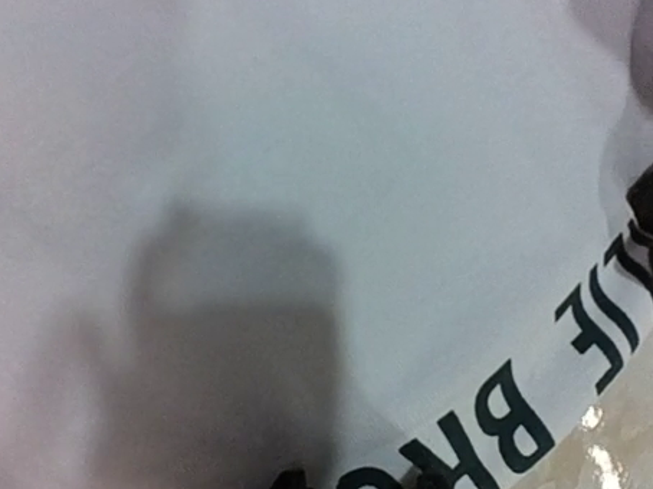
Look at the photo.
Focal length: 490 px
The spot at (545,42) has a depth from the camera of 0.115 m.
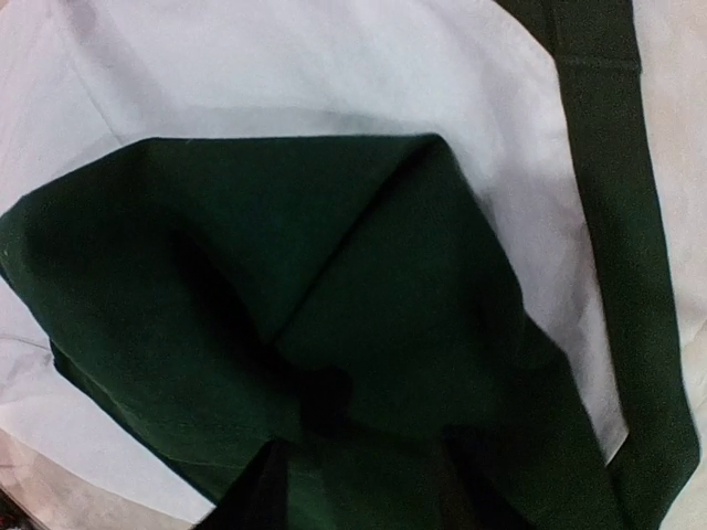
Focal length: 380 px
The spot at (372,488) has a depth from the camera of 0.104 m.
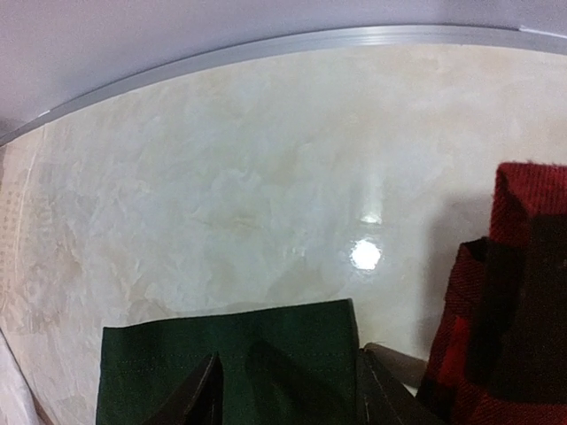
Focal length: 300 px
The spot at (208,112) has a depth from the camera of 0.145 m.
